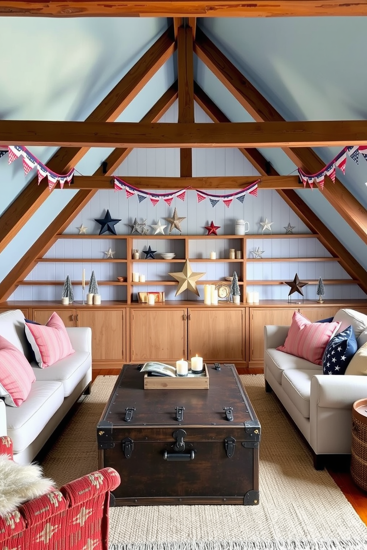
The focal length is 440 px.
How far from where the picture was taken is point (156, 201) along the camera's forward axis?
4.78 metres

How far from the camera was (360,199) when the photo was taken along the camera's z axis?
3.96m

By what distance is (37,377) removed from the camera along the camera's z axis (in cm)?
344

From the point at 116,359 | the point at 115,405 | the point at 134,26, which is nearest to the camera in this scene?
the point at 115,405

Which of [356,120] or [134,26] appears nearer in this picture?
[356,120]

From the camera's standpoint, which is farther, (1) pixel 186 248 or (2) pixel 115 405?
(1) pixel 186 248

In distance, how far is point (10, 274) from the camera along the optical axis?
212 inches

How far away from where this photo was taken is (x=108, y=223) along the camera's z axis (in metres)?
5.64

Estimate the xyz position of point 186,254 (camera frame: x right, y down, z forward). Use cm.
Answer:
(4, -26, 557)

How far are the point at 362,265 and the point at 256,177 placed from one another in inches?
73.3

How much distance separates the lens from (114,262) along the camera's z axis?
5738mm

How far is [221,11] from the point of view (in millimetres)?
1778

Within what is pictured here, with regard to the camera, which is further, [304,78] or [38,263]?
[38,263]

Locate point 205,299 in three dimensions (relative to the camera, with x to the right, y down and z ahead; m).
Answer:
(0.27, 0.31, 5.41)

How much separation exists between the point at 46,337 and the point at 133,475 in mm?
1593

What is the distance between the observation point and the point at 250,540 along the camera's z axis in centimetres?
220

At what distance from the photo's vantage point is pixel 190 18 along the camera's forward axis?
3.89 m

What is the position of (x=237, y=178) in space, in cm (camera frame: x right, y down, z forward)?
(58, -105, 473)

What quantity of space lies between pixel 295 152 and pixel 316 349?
1.83 meters

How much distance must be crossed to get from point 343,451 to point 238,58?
11.3 feet

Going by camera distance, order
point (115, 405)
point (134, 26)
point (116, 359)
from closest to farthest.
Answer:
point (115, 405)
point (134, 26)
point (116, 359)

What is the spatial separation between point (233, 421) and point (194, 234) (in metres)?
3.53

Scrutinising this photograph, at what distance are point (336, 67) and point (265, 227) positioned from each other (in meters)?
2.97
